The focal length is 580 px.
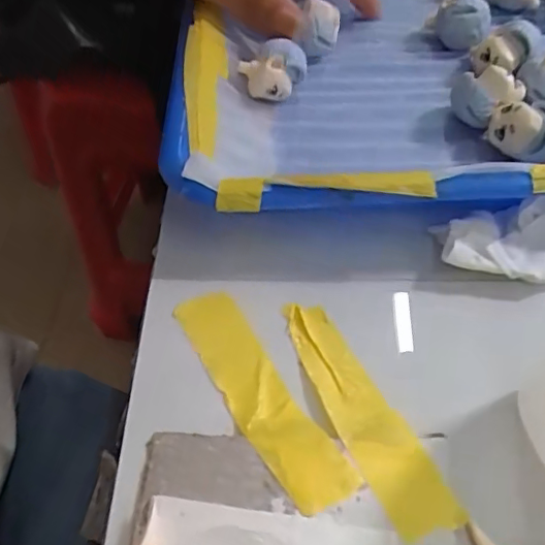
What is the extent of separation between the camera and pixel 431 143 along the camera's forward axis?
9.57 inches

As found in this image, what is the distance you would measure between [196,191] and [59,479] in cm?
21.3

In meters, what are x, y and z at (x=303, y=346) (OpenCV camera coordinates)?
(0.011, 0.025, 0.198)

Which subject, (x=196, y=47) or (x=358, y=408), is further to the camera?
(x=196, y=47)

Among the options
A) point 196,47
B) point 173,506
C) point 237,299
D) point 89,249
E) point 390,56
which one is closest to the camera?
point 173,506

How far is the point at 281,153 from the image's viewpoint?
0.813ft

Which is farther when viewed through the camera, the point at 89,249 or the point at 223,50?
the point at 89,249

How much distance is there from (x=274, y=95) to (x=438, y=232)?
9.6 cm

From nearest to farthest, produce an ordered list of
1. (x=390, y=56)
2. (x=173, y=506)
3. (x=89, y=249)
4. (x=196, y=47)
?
(x=173, y=506)
(x=196, y=47)
(x=390, y=56)
(x=89, y=249)

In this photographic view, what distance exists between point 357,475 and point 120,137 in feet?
1.718

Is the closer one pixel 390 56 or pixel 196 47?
pixel 196 47

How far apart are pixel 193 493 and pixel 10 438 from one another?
0.189 metres

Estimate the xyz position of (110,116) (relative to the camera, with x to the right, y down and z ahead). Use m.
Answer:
(-0.166, -0.161, 0.595)

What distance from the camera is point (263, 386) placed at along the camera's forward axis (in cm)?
18.9

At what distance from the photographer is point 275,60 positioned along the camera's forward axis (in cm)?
25.0

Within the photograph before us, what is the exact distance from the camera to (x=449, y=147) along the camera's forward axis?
0.242m

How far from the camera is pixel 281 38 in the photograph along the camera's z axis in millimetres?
256

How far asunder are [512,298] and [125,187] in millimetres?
545

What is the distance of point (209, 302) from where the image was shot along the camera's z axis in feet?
0.686

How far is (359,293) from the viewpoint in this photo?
0.213 meters

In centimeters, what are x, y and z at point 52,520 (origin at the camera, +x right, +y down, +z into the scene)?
(-11.7, 13.1, 30.5)

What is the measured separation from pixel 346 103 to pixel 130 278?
64.0 centimetres

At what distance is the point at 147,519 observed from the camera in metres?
0.166
